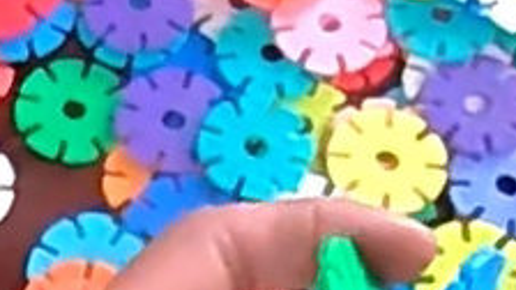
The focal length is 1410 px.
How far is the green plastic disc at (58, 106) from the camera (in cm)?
39.8
